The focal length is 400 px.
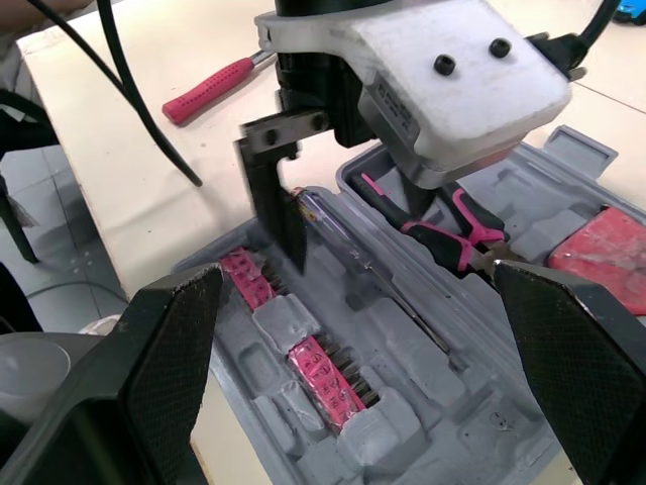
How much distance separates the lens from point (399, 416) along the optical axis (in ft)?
0.60

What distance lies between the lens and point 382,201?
25.8cm

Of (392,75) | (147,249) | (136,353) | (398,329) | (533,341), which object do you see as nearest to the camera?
(136,353)

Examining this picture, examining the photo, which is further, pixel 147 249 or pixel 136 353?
pixel 147 249

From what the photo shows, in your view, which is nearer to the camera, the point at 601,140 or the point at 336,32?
the point at 336,32

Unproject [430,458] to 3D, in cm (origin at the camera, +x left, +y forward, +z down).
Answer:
(-4.7, 17.4, 9.7)

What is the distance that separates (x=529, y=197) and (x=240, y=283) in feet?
0.63

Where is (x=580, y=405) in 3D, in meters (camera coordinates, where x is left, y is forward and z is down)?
(-0.046, 0.069, 0.029)

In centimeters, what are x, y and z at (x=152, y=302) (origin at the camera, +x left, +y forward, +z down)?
(3.1, 7.1, 1.1)

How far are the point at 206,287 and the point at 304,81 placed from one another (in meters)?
0.10

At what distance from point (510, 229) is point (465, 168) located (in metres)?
0.14

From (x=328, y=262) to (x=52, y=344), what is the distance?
262mm

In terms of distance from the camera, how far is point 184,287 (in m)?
0.08

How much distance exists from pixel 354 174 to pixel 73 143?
283 millimetres

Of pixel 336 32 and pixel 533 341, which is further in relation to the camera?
pixel 336 32

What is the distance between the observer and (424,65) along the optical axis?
0.10 meters

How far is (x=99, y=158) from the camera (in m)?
0.35

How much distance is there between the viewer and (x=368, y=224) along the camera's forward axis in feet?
0.82

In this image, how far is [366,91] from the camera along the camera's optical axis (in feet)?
0.38

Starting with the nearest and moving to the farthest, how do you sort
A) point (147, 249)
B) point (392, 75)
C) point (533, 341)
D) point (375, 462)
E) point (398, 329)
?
point (533, 341), point (392, 75), point (375, 462), point (398, 329), point (147, 249)

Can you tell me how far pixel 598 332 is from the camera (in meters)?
0.06

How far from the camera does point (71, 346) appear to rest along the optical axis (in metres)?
0.34

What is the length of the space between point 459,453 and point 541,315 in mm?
124
